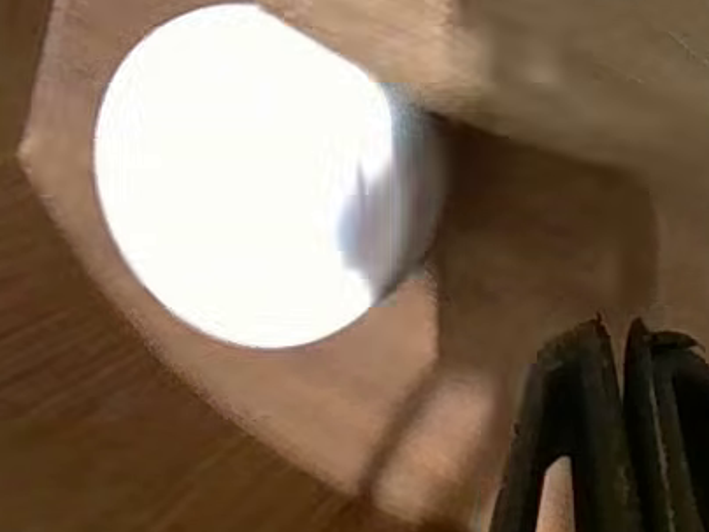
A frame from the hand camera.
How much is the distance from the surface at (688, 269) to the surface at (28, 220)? Around 7.3 inches.
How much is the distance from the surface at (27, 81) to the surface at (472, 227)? Around 5.1 inches.
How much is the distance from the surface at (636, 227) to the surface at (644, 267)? Around 0.4 inches.
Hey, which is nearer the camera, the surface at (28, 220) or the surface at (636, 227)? The surface at (636, 227).
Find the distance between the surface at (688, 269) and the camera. Around 11.0 inches.
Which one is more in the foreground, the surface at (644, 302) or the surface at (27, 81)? The surface at (644, 302).
